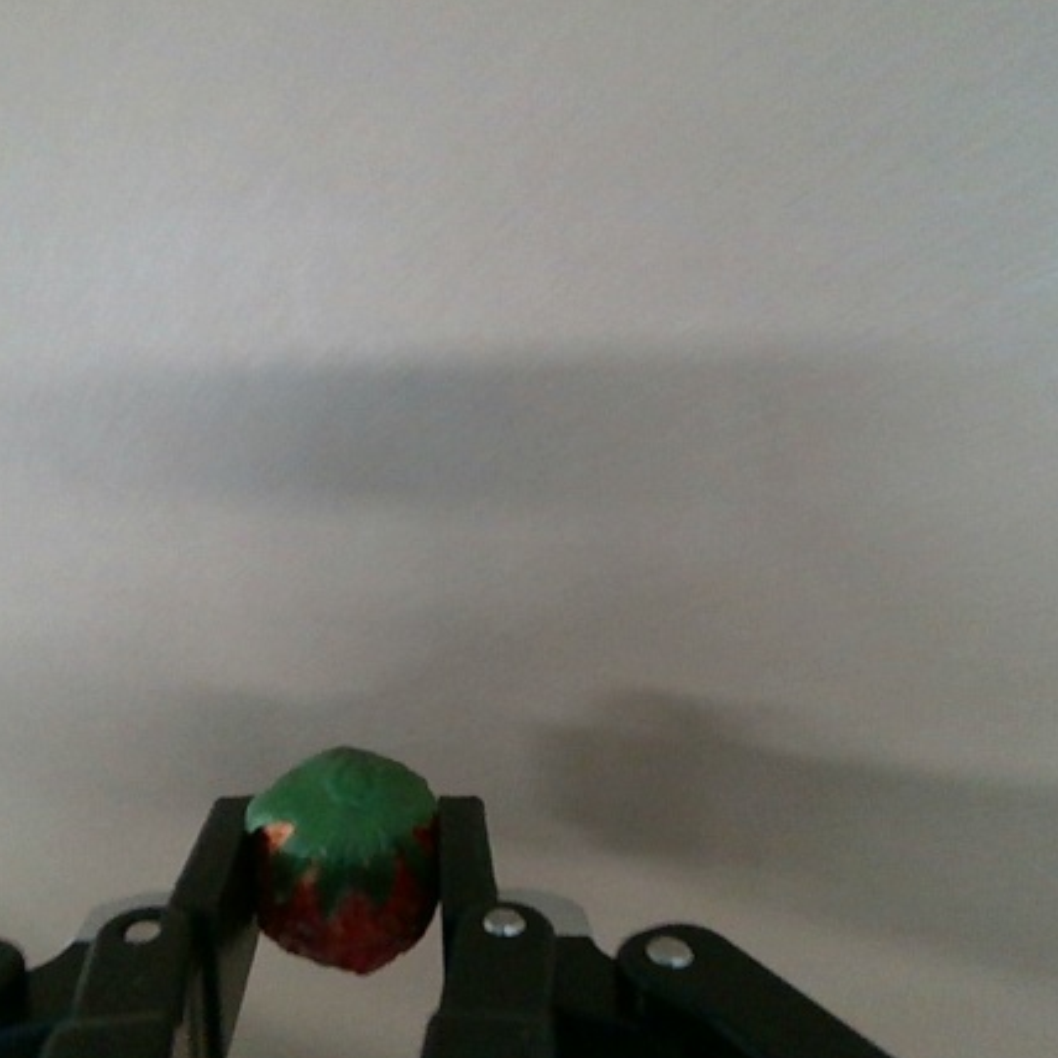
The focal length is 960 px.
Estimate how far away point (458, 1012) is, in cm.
9.6
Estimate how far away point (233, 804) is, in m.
0.159
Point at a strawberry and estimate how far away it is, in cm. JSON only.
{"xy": [347, 824], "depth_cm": 14.4}
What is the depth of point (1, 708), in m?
0.282
